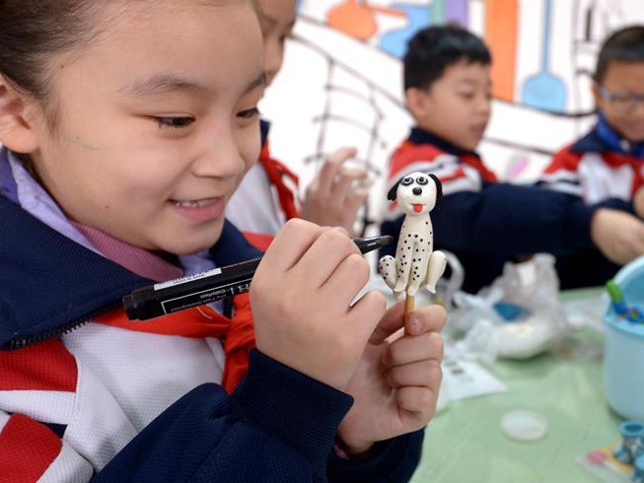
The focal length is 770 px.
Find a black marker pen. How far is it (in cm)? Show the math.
Location: (209, 286)
Endpoints: (126, 308), (393, 237)
Size in the image = √((393 − 126)² + (308 − 237)²) = 276 px
Real size ≈ 12.8 cm
Depth = focal length × real size ÷ size in the image = 770 × 12.8 ÷ 276 = 35.7 cm
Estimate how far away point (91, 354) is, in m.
0.380
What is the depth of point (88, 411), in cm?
36.2
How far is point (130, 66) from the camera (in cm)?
36.9
